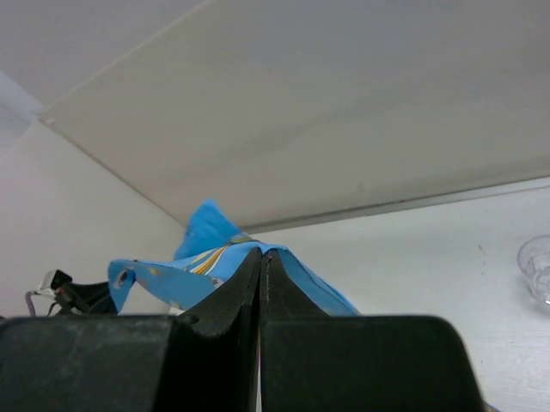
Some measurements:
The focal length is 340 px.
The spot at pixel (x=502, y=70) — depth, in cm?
52.3 cm
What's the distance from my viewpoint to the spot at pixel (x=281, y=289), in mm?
94 mm
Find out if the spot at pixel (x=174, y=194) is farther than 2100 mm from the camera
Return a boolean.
False
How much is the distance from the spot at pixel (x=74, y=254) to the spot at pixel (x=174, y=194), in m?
0.297 m
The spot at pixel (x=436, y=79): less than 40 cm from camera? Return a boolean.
False
